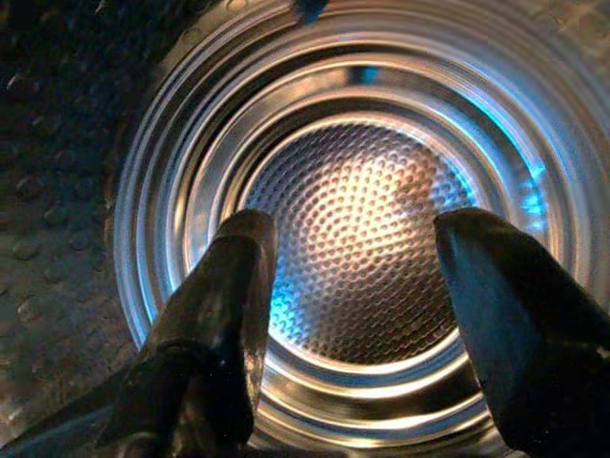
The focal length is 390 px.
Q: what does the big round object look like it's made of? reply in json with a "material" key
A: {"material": "metal"}
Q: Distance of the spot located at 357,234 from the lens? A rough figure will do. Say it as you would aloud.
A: forty-eight centimetres
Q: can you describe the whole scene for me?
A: two dark gripper fingers reach in from the bottom of the view, one on each side. between and beyond them is a shiny round object with concentric rings and a dimpled centre, catching warm and blue light. the surface off to the left is dark and bumpy.
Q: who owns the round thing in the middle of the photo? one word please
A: unknown
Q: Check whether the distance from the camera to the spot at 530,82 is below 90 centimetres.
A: yep
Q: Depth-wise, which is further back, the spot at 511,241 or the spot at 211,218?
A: the spot at 211,218
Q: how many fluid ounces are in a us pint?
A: there are 16 us fluid ounces in a us pint.
